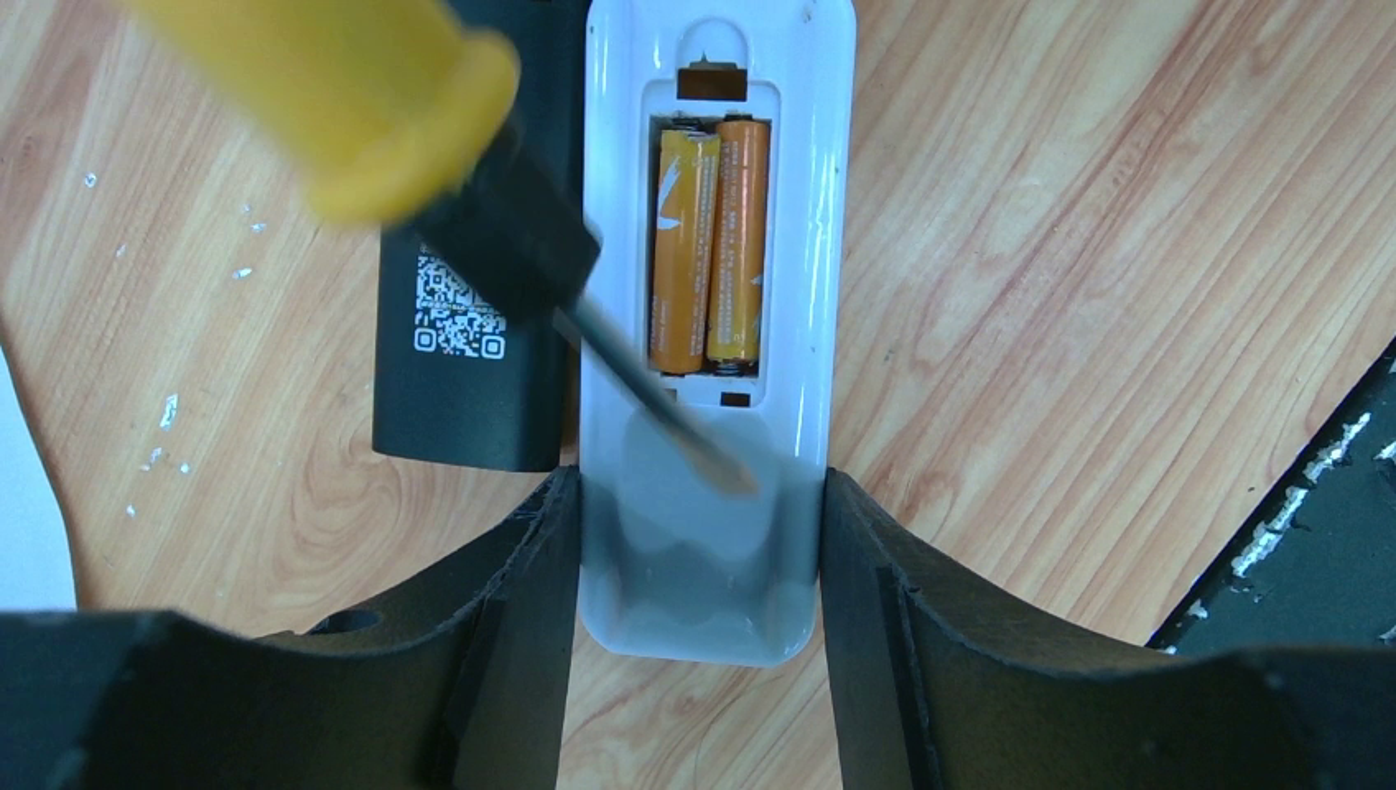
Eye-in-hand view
The longest side of the battery located at (690,148) is approximately 1.7 inches.
Comparing how far the screwdriver and the battery located at (690,148) are from the camera, the farther is the battery.
The estimated distance from the screwdriver located at (376,86) to the battery located at (690,148) is 3.1 inches.
